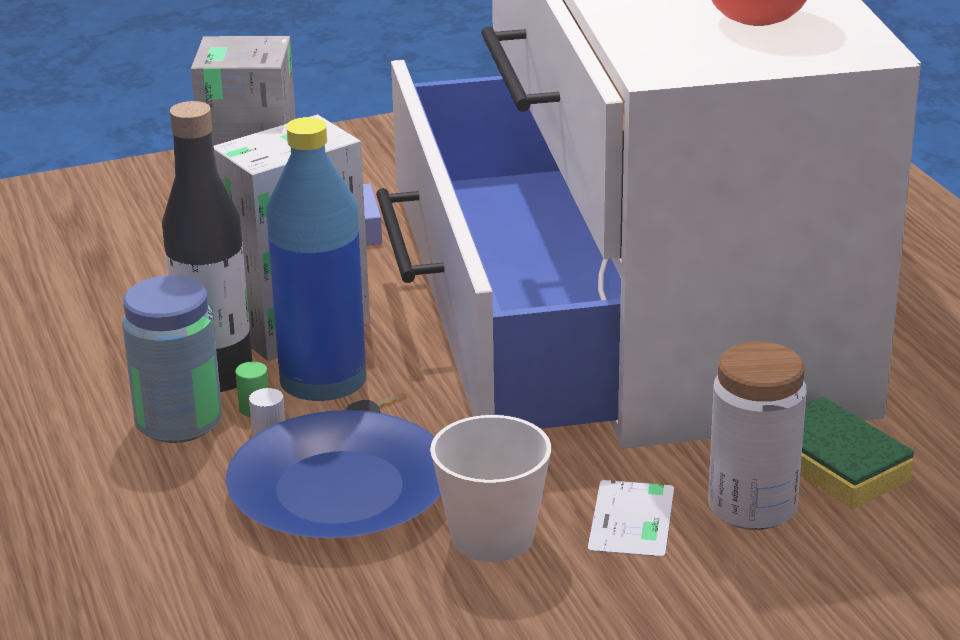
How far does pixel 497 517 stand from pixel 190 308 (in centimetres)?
28.9

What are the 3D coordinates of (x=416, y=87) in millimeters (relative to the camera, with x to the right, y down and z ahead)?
(-58, -211, 1816)

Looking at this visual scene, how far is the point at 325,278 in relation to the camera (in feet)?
4.979

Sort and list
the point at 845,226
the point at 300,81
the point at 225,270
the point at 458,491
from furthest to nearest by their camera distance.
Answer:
the point at 300,81
the point at 225,270
the point at 845,226
the point at 458,491

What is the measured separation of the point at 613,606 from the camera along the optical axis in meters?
1.343

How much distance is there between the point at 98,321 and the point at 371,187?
11.55 inches

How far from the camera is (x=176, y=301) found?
1.480m

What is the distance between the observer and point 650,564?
1.382 m

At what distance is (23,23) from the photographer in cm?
477.4

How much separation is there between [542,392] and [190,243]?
290 millimetres

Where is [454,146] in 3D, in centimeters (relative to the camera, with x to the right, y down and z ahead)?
(-2.4, -16.0, 185.2)

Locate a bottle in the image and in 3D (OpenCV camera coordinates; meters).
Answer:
(207, 236), at (-0.206, -0.063, 1.516)

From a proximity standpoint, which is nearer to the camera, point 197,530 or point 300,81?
point 197,530

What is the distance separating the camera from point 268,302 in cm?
159.9

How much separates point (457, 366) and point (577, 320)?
0.484 ft

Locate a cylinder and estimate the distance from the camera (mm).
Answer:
(249, 383), 1537 mm

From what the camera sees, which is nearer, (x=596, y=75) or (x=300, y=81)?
(x=596, y=75)

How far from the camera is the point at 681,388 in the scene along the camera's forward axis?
1488 mm

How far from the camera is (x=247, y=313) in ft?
5.182
